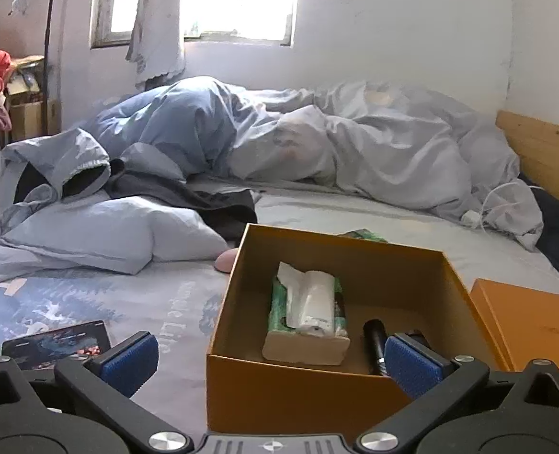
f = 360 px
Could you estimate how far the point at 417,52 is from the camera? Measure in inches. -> From where the picture was taken, the point at 417,52 is about 52.7 in away.
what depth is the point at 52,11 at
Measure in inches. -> The distance between the lens and the point at 52,11 is 45.4 in.
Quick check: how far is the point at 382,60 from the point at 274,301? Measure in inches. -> The point at 274,301 lies at a distance from the point at 382,60 of about 51.6 in.
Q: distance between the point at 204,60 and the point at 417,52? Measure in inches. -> The point at 417,52 lies at a distance from the point at 204,60 of about 35.5 in.
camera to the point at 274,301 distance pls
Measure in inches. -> The point at 274,301 sits 16.2 in from the camera.
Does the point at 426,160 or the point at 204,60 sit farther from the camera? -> Of the point at 426,160 and the point at 204,60, the more distant from the viewpoint is the point at 204,60.
